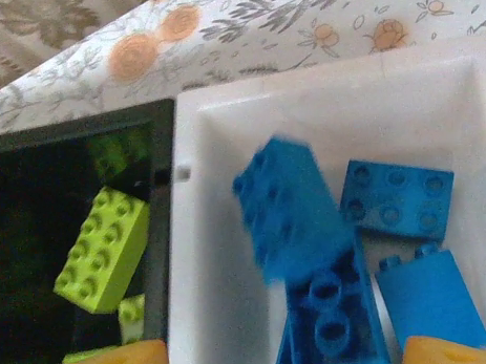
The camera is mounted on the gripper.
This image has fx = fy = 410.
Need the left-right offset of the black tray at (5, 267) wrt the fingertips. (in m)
left: 0.138
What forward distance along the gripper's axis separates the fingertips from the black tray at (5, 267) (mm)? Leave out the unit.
101
